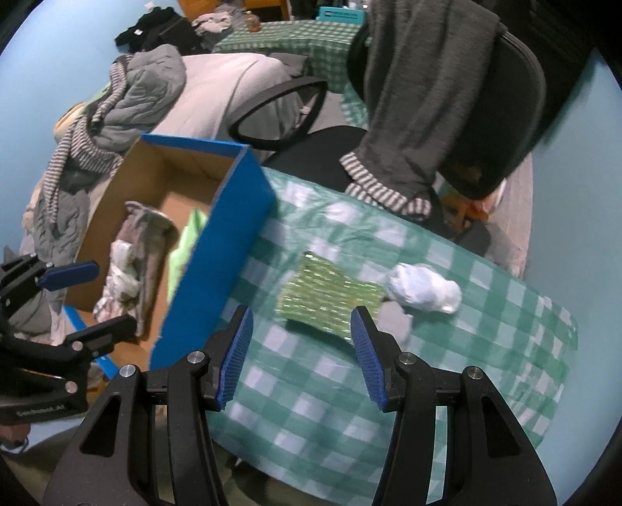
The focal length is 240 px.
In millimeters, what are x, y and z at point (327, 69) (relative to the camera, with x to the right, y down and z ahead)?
(161, -1110, 1140)

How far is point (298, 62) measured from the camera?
1.093 metres

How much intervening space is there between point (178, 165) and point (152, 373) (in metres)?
0.373

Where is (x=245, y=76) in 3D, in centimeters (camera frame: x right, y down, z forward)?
(-24.7, -78.4, 83.8)

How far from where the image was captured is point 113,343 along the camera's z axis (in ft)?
0.334

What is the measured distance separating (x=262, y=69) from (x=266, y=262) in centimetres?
104.1

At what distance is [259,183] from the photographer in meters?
0.275

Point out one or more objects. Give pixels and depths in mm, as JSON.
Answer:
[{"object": "sparkly cloth", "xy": [331, 298], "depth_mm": 247}, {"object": "table", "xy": [486, 350], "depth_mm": 222}]

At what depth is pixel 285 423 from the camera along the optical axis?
0.244 m

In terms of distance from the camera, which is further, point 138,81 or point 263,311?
point 138,81

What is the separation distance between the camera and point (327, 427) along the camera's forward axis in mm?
235

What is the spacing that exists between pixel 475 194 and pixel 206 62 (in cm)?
141.8

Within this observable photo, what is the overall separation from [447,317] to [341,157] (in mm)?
483

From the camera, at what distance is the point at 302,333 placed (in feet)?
0.901

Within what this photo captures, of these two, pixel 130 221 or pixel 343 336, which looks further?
pixel 130 221

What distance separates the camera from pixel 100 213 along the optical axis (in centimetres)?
27.0

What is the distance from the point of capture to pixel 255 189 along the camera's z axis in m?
0.271

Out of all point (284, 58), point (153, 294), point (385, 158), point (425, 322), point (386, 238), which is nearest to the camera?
point (425, 322)
